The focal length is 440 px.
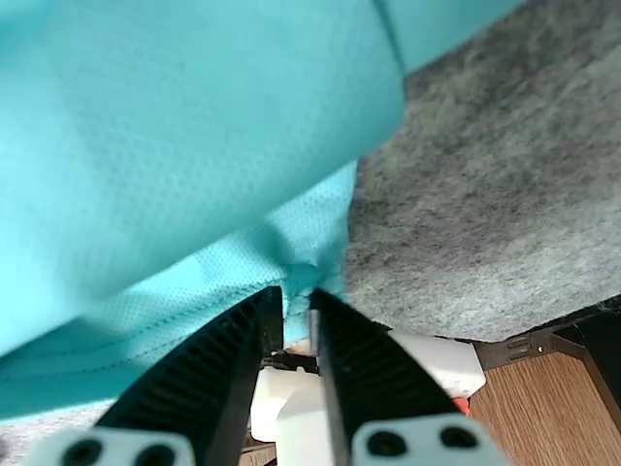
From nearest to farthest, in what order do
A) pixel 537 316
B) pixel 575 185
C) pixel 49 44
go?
pixel 49 44 → pixel 575 185 → pixel 537 316

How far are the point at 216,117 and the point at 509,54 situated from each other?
0.190ft

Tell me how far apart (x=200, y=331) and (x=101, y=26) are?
0.07 m

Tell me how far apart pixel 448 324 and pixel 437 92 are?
11.0cm

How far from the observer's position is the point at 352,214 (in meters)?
0.11

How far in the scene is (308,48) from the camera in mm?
73

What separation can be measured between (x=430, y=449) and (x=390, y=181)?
0.193 feet

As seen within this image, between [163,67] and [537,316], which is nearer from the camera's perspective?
[163,67]

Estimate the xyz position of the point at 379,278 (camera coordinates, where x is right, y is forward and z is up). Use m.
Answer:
(0.026, 0.139, -0.016)

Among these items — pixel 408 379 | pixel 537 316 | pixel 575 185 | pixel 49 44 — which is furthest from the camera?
pixel 537 316

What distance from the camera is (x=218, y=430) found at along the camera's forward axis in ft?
0.27

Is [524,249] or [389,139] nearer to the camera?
[389,139]

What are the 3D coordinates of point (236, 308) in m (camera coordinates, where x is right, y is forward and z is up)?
(-0.016, 0.117, -0.021)

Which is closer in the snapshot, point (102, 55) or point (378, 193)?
point (102, 55)

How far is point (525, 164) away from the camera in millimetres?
111

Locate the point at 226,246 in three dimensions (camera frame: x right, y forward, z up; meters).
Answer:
(-0.018, 0.112, -0.004)

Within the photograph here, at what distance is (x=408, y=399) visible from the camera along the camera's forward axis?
8.6cm

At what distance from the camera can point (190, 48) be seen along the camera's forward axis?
0.07 meters

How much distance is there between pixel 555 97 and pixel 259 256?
0.257ft

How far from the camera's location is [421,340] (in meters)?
0.18

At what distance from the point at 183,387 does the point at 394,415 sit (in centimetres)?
4.2

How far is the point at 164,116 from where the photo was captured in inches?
3.04

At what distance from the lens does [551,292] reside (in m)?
0.17
